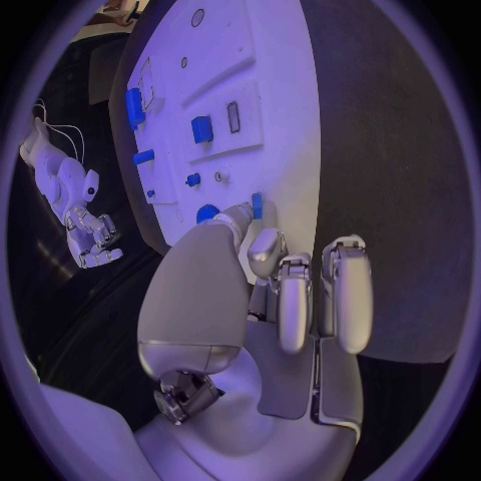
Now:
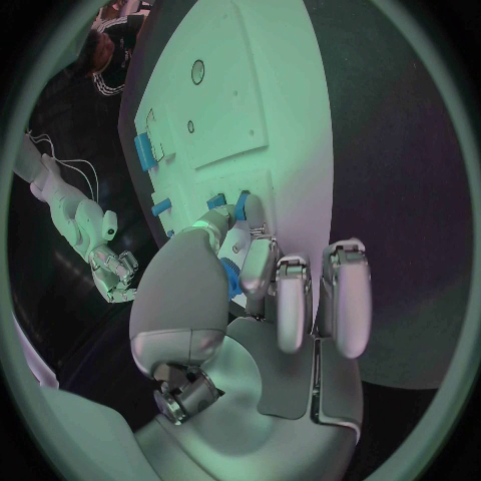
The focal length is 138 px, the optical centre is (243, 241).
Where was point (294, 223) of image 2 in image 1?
[284, 132]
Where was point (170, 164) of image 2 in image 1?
[159, 114]
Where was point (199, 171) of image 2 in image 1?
[188, 107]
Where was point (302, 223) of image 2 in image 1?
[293, 130]
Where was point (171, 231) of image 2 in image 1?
[152, 192]
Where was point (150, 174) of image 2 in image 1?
[136, 134]
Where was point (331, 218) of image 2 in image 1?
[322, 119]
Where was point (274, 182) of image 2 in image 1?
[262, 93]
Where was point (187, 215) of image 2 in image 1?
[170, 166]
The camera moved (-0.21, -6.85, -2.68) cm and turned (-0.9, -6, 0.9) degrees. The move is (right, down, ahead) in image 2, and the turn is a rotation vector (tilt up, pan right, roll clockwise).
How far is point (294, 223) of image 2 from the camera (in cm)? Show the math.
Match in image 1: (284, 132)
Lens distortion: too large to triangulate
Depth by eye ≈ 12.9 cm
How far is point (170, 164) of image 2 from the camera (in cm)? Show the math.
Match in image 1: (159, 114)
Lens distortion: too large to triangulate
Depth by eye ≈ 21.1 cm
